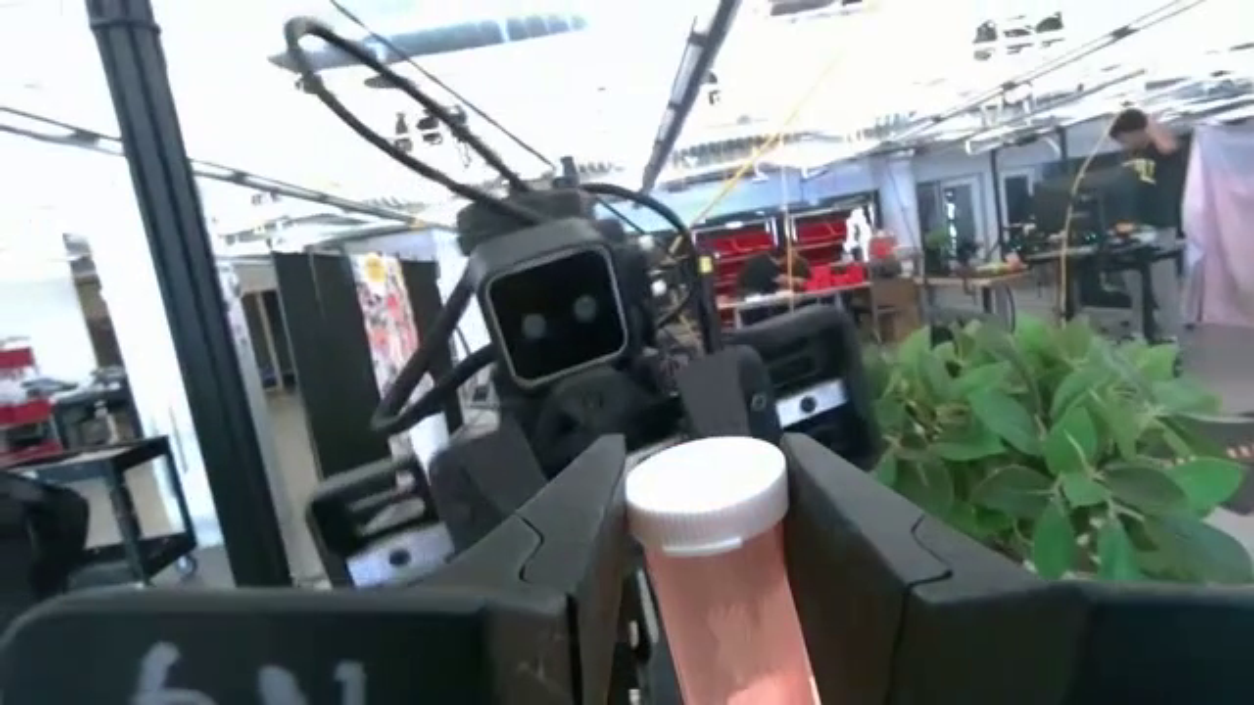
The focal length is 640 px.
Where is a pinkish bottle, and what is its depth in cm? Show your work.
Location: (723, 596)
Edge pixels: (652, 586), (786, 567)
Span in the image = √((786 - 652)² + (586 - 567)²) = 135 px
True span ≈ 2.0 cm
Distance from the camera = focal length × true span / span in the image = 640 × 2.0 / 135 = 9.5 cm
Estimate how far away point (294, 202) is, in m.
3.83
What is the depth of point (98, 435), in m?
3.17
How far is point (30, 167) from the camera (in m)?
3.10
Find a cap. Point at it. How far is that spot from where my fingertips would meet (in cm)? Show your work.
Where the fingertips would meet: pixel (697, 461), depth ≈ 10.9 cm
Cap: pixel (708, 492), depth ≈ 9.0 cm
Forward = object depth - fingertip depth = 9.0 - 10.9 = -1.9 cm
Right of the fingertips ≈ 0.0 cm
Down from the fingertips ≈ 0.1 cm
Distance = √(forward² + right² + down²) = √((-1.9)² + 0.0² + 0.1²) = 1.9 cm
